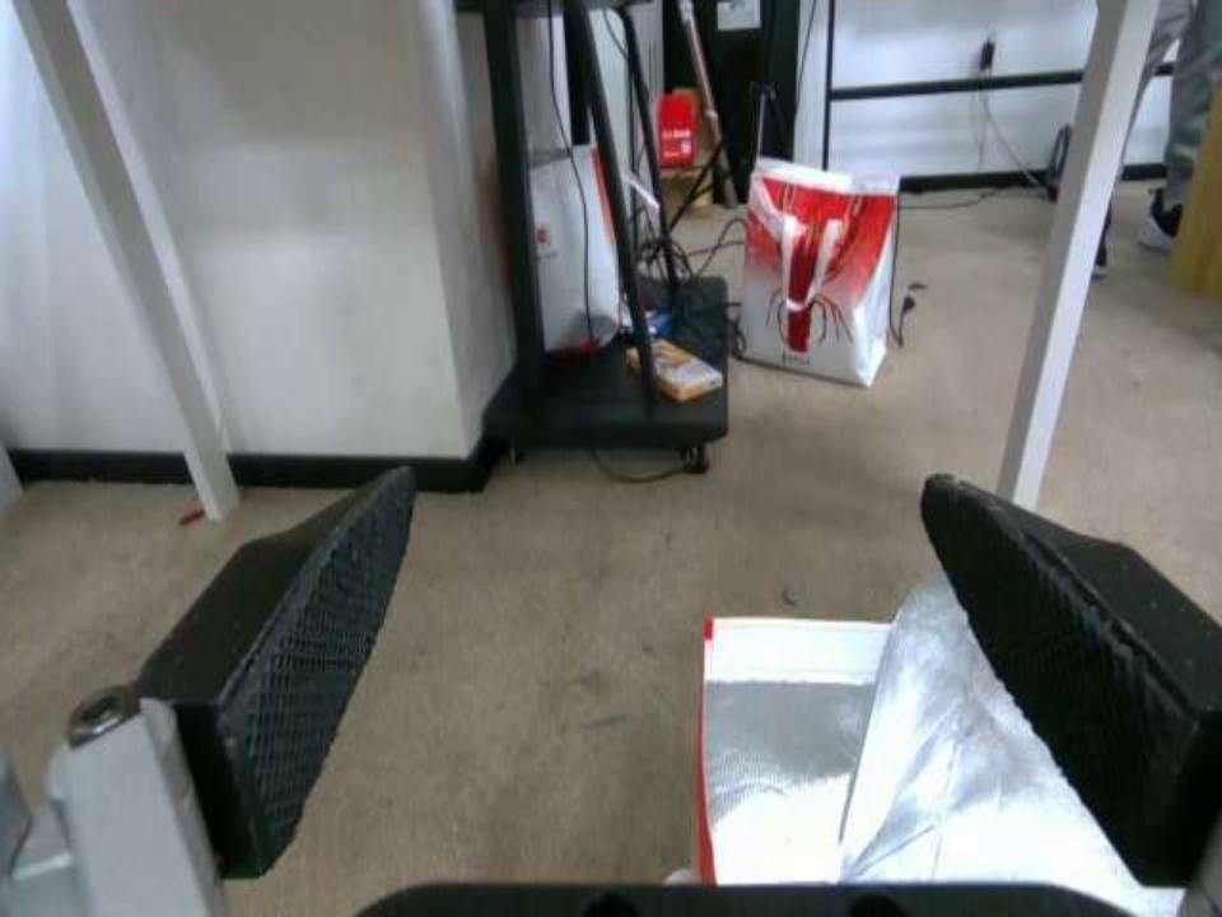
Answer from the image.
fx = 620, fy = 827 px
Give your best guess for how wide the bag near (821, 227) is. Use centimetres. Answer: Approx. 28.1 centimeters.
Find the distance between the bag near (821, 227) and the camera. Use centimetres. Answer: Approx. 116.6 centimeters.
